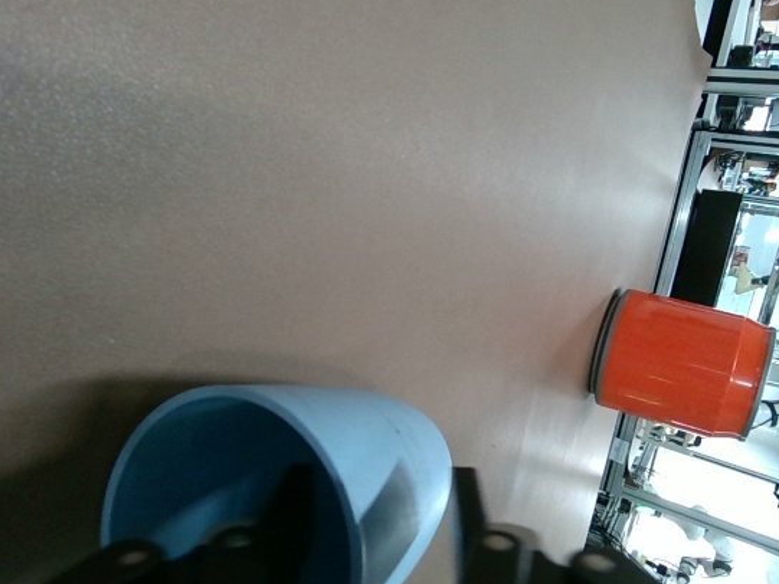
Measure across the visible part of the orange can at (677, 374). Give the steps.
Real size: about 16.5 cm
Edges: (664, 421), (697, 305)
Size in the image = sqrt((697 - 664)^2 + (421 - 305)^2) = 121 px
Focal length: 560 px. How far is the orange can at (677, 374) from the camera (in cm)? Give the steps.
Depth = focal length * real size / size in the image = 560 * 16.5 / 121 = 76.4 cm
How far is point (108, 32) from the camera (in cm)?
12.3
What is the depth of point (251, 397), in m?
0.13
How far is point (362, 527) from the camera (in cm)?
12.1
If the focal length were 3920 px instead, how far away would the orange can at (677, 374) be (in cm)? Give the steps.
Depth = focal length * real size / size in the image = 3920 * 16.5 / 121 = 534.5 cm
